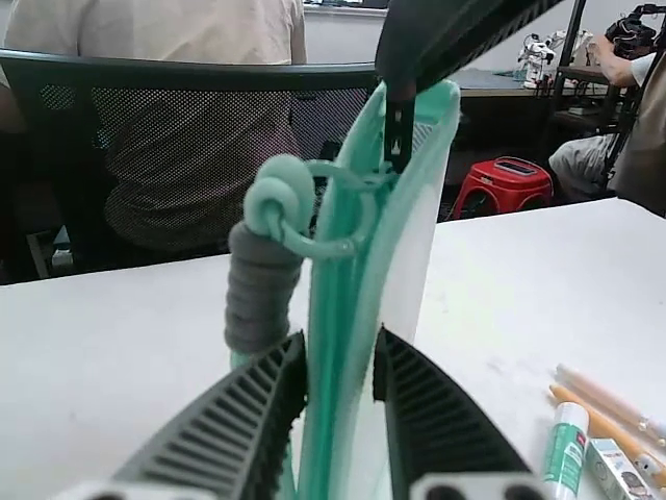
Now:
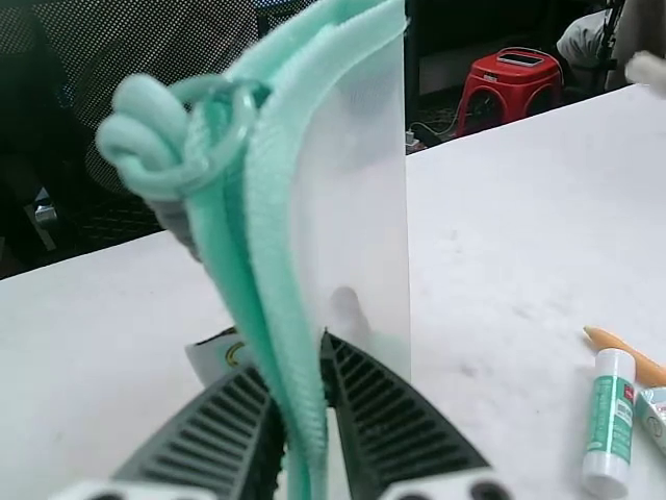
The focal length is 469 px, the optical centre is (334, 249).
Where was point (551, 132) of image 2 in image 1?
[534, 226]
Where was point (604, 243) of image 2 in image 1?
[572, 321]
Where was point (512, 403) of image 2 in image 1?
hidden
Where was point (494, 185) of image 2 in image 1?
[481, 262]
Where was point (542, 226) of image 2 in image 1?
[520, 300]
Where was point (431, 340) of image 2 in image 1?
hidden
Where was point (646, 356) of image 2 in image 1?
[598, 413]
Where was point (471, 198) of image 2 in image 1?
[460, 270]
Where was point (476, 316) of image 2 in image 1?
[455, 365]
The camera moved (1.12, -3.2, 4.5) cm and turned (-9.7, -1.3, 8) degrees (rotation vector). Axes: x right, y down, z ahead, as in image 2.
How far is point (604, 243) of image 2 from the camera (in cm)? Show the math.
In image 1: (572, 321)
Lens distortion: small
Corrected for the turn = (572, 321) rotated by (9.7, 1.3, -8) degrees = (586, 207)
Disparity in y = 207 - 243 = -36 px
Pixels from centre = 207 - 249 = -42 px
Depth = (focal length * move down - pixels from centre * move ahead) / disparity = (469 * (-3.2) - (-42) * 4.5) / (-36) = (-1500.8 - (-189)) / (-36) = -1311.8 / (-36) = 36.4 cm
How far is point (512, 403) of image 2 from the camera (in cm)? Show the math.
In image 1: hidden, so can't triangulate
Depth ~ 26.1 cm
